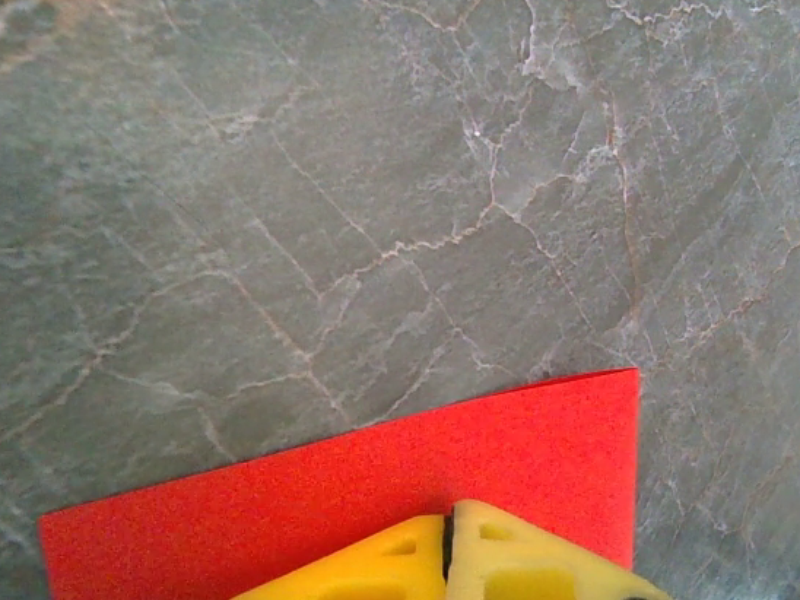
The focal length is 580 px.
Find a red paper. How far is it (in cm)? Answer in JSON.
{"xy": [143, 562], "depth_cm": 6.7}
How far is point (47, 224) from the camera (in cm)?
5.9
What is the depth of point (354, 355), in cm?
8.2
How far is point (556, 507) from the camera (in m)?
0.107
